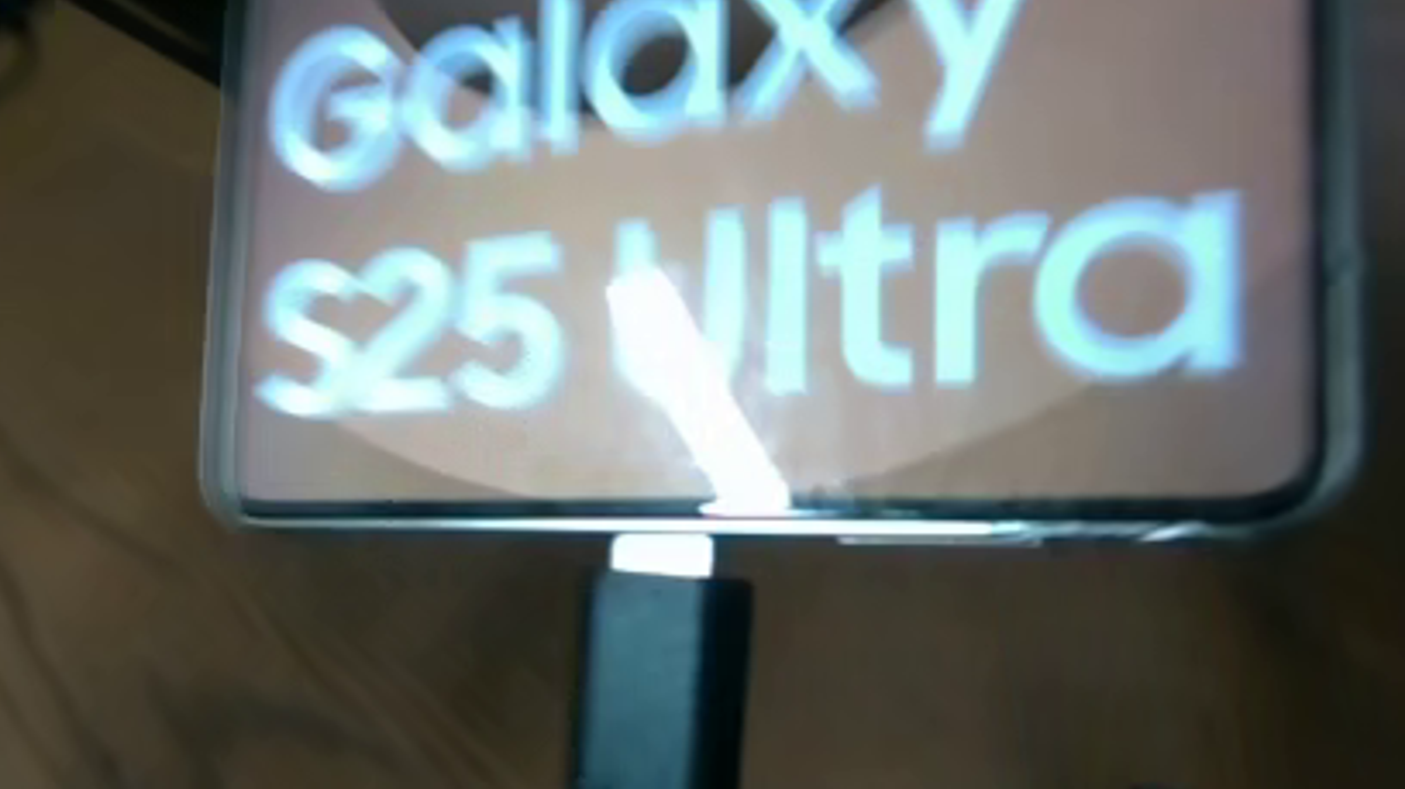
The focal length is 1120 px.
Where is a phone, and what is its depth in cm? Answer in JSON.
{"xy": [776, 215], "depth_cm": 7.2}
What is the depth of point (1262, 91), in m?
0.060
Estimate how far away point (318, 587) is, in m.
0.429
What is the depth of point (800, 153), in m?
0.072
